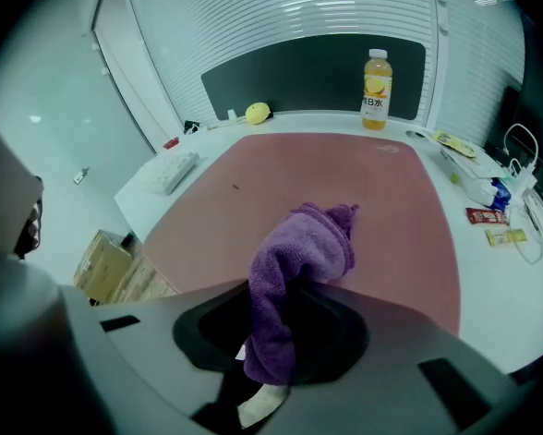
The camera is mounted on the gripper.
Prompt: How far do you reckon the purple cloth at 301,257 is from point 217,112? Round it.
Response: 73 centimeters

Prompt: Check if point 239,248 is closer to camera than the yellow ball at 257,114.
Response: Yes

Prompt: Camera-to-point 235,114 range? Round it.
Response: 51 centimeters

Prompt: Find the difference in distance from the camera, point 217,112 versus point 368,206. Round it.
Response: 39 centimeters

Prompt: How far away from the viewer does the purple cloth at 301,257 sit? Round it.
Response: 10 centimeters

Prompt: So how much further back is point 221,164 than point 386,253, then? Round it.
Response: 18 centimeters

